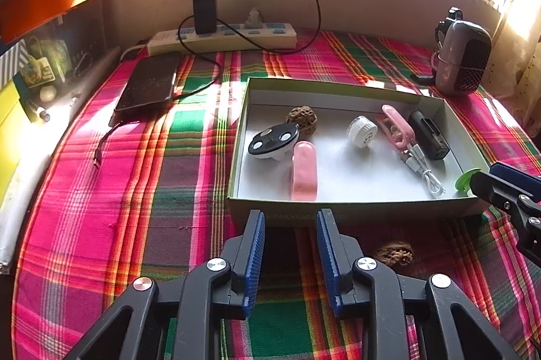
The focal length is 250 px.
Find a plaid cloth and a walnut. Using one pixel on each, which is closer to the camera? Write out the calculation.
Plaid cloth: at (152, 213), depth ≈ 16.9 cm
Walnut: at (304, 115), depth ≈ 21.9 cm
Depths: 16.9 < 21.9
Closer: plaid cloth
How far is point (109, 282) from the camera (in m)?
0.124
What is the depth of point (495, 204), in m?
0.119
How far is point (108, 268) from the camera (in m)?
0.131
